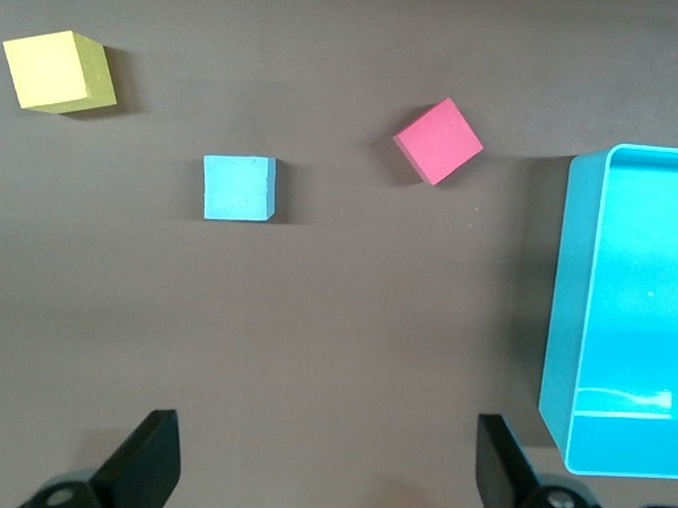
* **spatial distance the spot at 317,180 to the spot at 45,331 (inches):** 13.7
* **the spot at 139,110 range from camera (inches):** 21.1
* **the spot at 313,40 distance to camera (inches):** 20.5
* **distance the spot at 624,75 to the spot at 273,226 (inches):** 16.1
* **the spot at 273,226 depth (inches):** 21.9
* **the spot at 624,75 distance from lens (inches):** 20.4
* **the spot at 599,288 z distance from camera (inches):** 21.9
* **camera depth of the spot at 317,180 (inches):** 21.5
